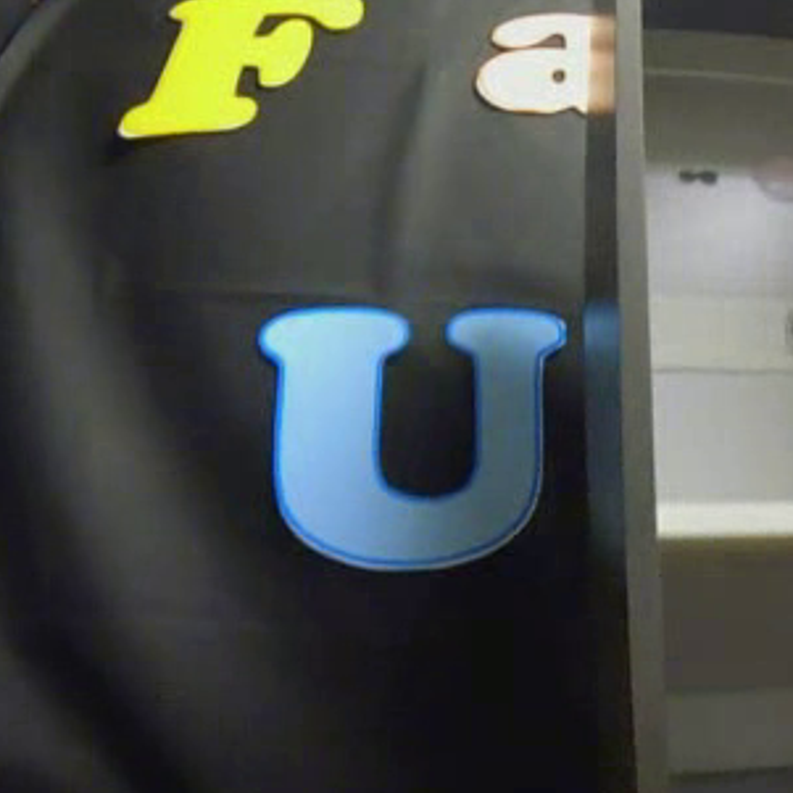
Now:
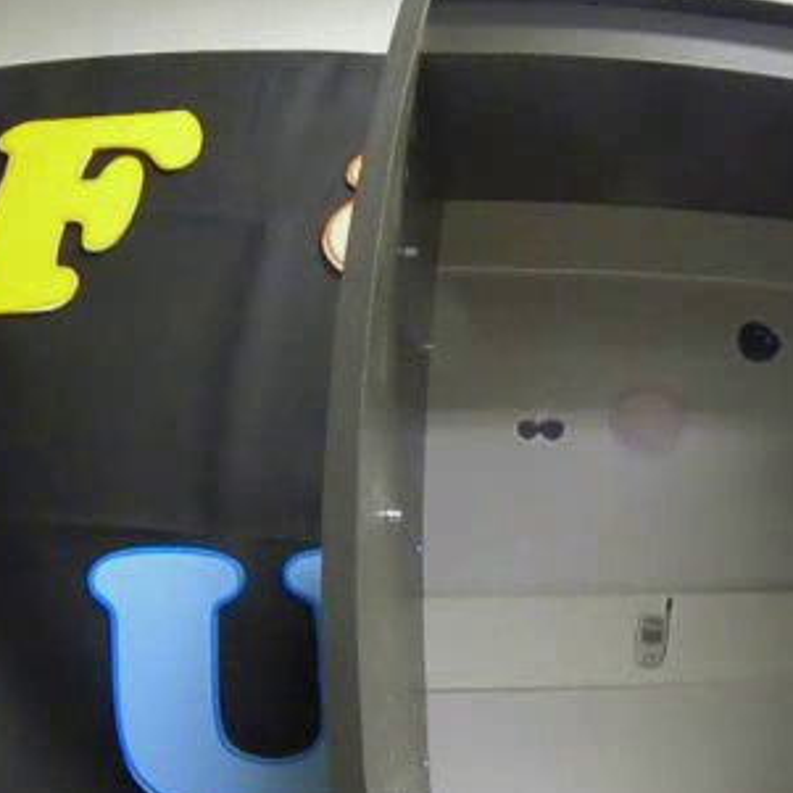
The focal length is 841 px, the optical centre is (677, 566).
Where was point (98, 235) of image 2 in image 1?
[274, 75]
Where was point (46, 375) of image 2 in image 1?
[220, 182]
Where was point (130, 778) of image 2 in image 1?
[283, 524]
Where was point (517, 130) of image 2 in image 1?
out of view
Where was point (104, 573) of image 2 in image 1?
[275, 331]
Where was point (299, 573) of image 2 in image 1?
[462, 328]
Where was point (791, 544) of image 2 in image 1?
out of view
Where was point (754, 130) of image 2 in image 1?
out of view
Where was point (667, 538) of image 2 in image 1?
out of view
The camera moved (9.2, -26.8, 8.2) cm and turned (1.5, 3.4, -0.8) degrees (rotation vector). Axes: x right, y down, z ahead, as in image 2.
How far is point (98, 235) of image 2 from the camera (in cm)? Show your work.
Same point in image 1: (274, 75)
Lens distortion: too large to triangulate
Depth: about 69.4 cm
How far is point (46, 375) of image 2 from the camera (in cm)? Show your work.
Same point in image 1: (220, 182)
Lens distortion: too large to triangulate
Depth: about 66.7 cm
